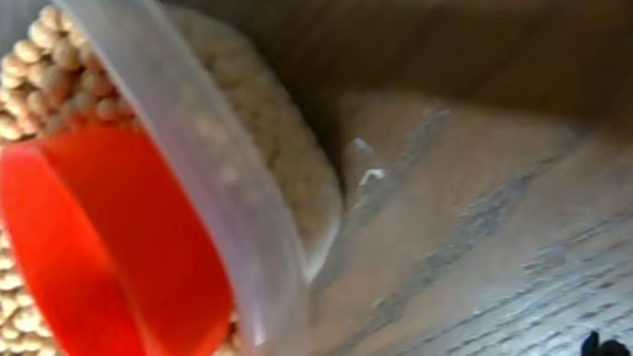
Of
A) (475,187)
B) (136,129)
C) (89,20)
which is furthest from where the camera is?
(475,187)

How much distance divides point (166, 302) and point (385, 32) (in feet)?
0.285

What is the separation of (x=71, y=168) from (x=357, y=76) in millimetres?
78

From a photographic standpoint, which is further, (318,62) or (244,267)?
(318,62)

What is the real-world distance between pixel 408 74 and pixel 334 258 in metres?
0.057

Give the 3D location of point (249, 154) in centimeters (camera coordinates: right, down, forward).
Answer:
(-1.2, -0.4, 9.9)

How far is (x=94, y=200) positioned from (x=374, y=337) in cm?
10.0

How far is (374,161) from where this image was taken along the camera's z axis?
0.158 meters

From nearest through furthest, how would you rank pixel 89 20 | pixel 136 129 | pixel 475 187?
pixel 89 20 → pixel 136 129 → pixel 475 187

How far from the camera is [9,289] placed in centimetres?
16.9

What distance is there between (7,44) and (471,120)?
0.113m

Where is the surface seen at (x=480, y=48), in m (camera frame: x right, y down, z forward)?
(0.038, -0.030, 0.139)

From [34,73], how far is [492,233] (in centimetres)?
12.1

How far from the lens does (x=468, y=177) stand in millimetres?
148

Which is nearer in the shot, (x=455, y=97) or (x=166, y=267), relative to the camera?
(x=166, y=267)

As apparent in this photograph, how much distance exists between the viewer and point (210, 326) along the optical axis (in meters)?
0.112

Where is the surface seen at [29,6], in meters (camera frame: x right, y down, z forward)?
(-0.064, -0.038, 0.124)

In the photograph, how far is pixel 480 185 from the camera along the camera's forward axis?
0.147 meters

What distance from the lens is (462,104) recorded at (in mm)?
144

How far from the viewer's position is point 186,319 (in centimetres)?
10.7

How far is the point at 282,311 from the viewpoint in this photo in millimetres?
99

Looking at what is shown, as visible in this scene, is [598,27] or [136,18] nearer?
[136,18]

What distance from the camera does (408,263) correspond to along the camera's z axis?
0.528ft
